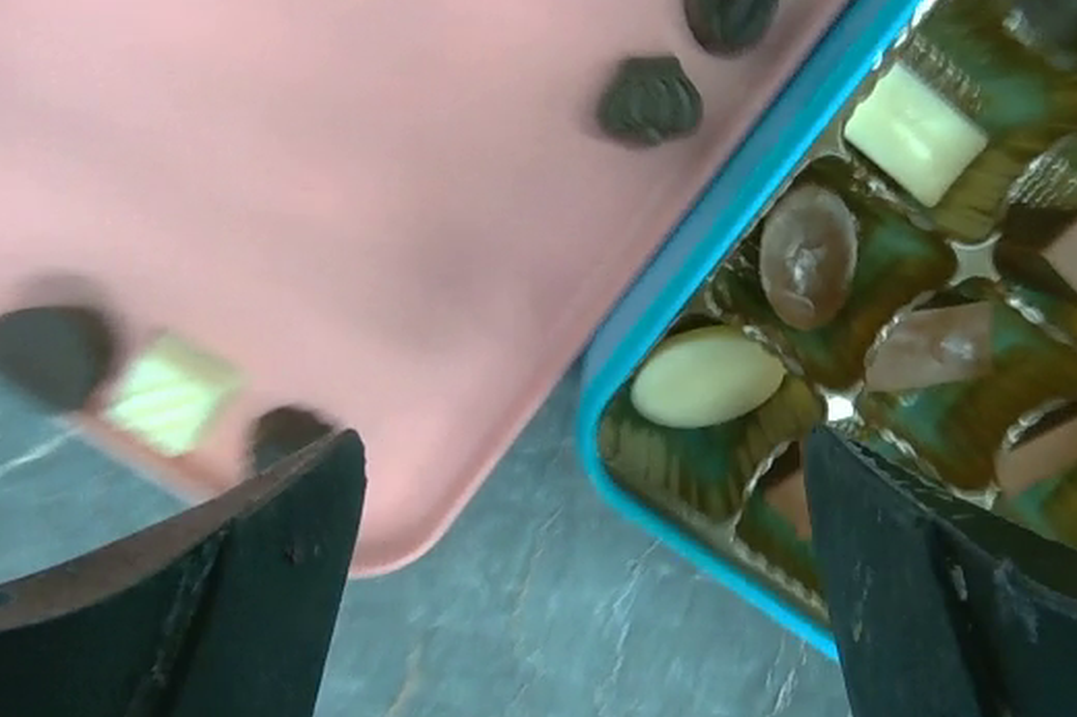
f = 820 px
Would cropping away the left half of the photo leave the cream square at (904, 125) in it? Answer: Yes
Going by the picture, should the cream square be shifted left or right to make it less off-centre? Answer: Left
